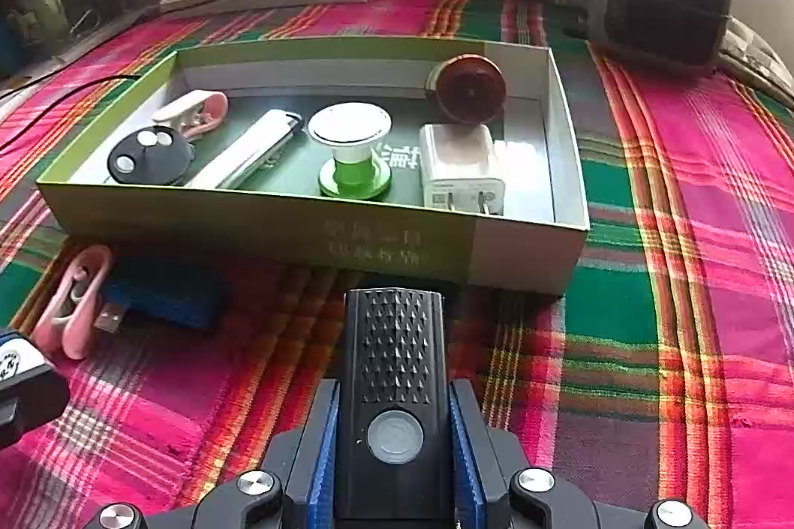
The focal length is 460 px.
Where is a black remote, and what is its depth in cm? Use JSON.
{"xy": [394, 405], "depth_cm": 10.4}
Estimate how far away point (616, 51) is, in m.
0.301
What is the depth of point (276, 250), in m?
0.171
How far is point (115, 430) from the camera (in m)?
0.133
